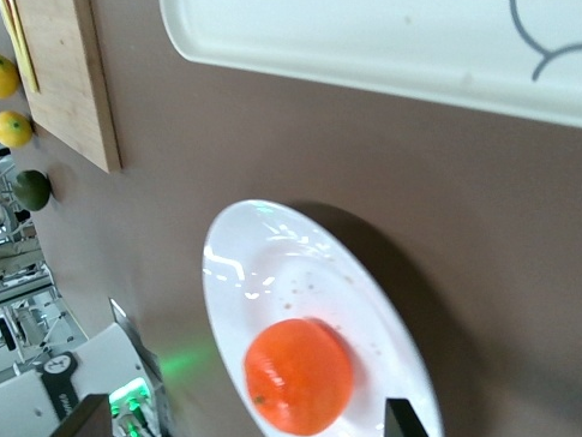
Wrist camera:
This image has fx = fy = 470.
I'm wondering how far pixel 407,193 is from pixel 43,412. Answer in mm. No need to be exact. Don't use digits.
=> Six hundred fifty-five millimetres
I'm wondering how far pixel 439,184 is from pixel 435,55. Answer in mm. No need to be exact. Don't use digits.
=> Fifty-six millimetres
I'm wondering how far pixel 483,298 is from pixel 19,95. Answer in mm. No need to be exact. Don't use digits.
=> Eight hundred eighty-five millimetres
Give the depth of pixel 407,193 relative to the camera. Answer in mm. No need to be exact. Don't use digits.
=> Two hundred thirty-three millimetres
What is the distance between the camera and pixel 108,99 (mm)? No need to be exact. Don't use digits.
=> Five hundred ten millimetres
